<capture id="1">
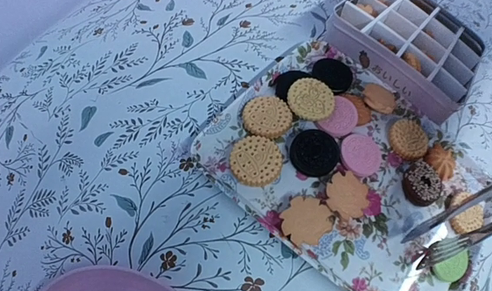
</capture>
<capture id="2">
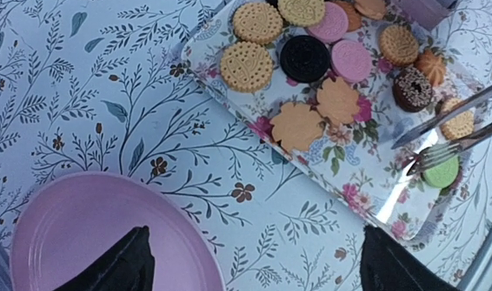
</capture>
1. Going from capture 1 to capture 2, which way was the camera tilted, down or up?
Down.
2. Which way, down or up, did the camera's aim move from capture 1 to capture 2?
Down.
